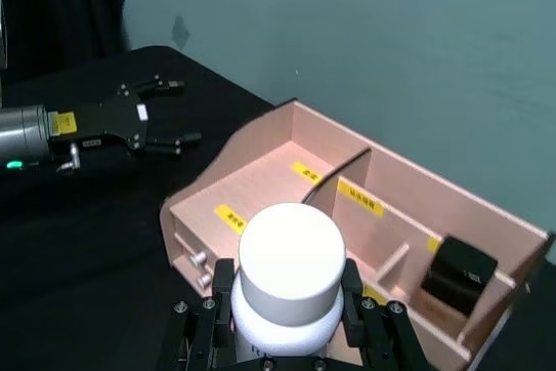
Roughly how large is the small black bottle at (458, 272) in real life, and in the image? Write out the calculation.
Physical size ≈ 4.6 cm
Edges: (442, 302), (473, 247)
Size in pixels = sqrt((473 - 442)^2 + (302 - 247)^2) = 63 px
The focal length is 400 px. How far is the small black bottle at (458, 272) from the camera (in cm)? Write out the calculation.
Depth = focal length * physical size / size in pixels = 400 * 4.6 / 63 = 29.2 cm
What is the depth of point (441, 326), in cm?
29.9
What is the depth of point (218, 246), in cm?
35.7
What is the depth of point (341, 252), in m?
0.127
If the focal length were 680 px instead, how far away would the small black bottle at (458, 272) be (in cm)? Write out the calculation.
Depth = focal length * physical size / size in pixels = 680 * 4.6 / 63 = 49.7 cm
